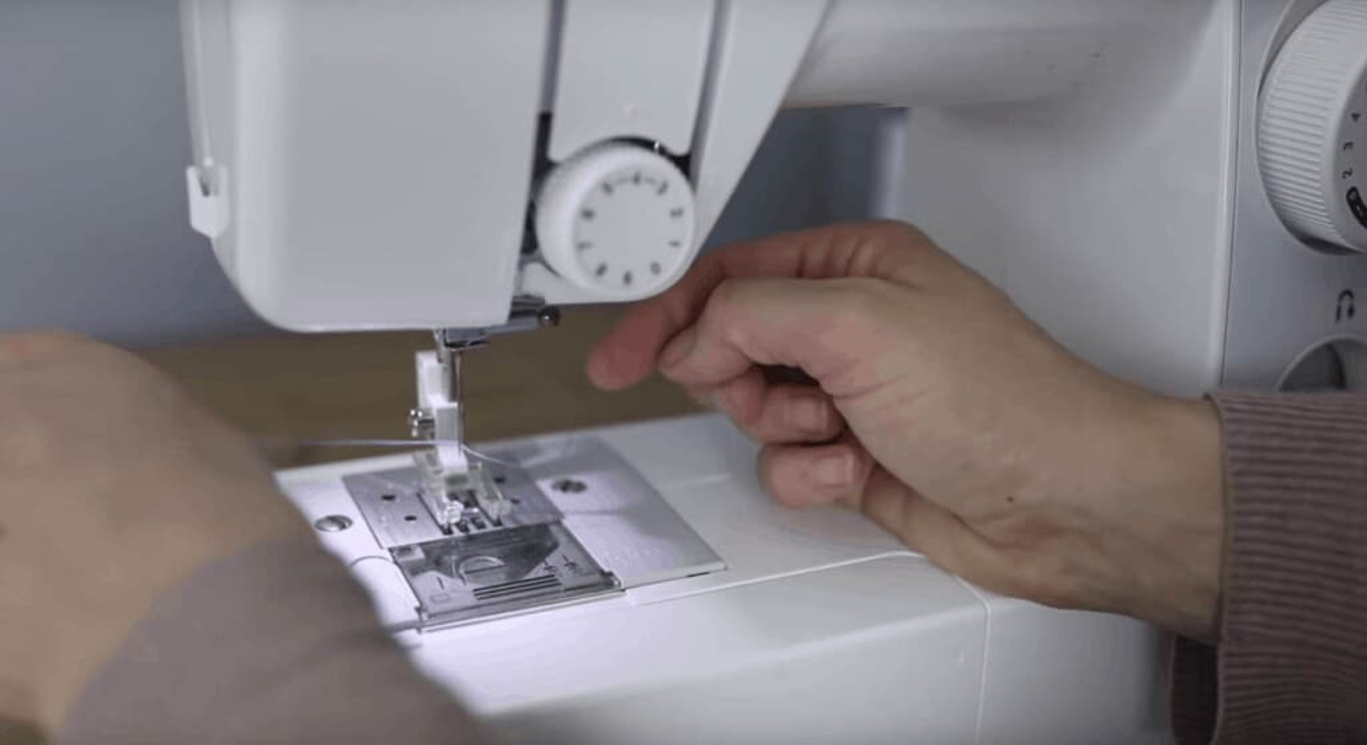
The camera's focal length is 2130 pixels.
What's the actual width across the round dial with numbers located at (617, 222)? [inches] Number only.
1
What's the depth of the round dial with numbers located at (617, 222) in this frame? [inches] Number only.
15
